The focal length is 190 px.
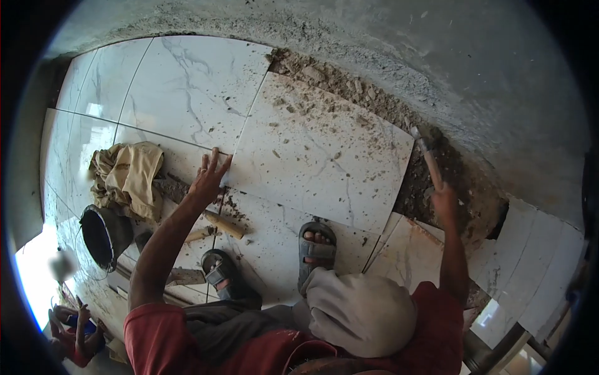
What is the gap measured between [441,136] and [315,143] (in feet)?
1.608

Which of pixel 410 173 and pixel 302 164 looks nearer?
pixel 302 164

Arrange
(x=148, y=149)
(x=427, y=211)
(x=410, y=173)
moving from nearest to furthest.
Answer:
(x=148, y=149), (x=410, y=173), (x=427, y=211)

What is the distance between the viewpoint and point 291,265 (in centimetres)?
58.2

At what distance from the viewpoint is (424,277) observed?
653mm

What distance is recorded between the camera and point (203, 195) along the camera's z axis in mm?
396

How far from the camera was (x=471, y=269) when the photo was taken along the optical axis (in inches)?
28.82

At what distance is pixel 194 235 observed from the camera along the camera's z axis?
49.3cm

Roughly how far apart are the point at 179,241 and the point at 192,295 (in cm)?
41.5

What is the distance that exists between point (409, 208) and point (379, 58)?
0.487 m

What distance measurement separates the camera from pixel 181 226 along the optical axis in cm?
31.8

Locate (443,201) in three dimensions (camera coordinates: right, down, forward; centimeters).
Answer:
(37.5, 1.7, 42.1)

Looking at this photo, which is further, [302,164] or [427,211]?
[427,211]

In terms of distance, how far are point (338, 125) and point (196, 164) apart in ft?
1.360

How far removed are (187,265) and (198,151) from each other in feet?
1.262

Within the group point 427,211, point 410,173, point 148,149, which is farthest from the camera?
point 427,211

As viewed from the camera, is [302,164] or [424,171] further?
[424,171]

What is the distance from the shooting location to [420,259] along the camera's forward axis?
638mm

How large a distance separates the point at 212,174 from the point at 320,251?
0.352 m

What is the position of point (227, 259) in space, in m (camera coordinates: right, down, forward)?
(-0.244, 0.200, 0.548)

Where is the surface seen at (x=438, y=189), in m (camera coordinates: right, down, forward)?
(0.382, -0.018, 0.454)

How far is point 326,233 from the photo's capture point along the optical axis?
537 millimetres

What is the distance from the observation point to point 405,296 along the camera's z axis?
199mm
